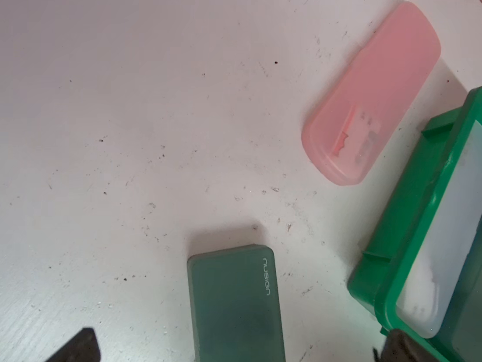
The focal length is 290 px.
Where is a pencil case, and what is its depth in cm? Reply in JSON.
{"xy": [237, 331], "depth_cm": 22.3}
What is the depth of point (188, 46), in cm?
25.2
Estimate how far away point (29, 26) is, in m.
0.212
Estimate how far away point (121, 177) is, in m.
0.225
